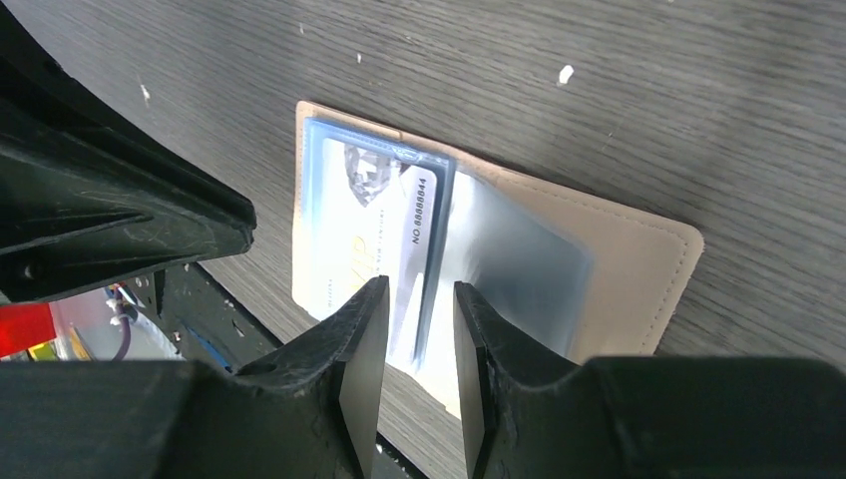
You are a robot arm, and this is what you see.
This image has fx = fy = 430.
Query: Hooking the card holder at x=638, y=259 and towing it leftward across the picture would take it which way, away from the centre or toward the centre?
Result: Toward the centre
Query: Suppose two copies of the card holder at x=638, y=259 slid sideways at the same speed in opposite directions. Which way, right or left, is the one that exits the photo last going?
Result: Left
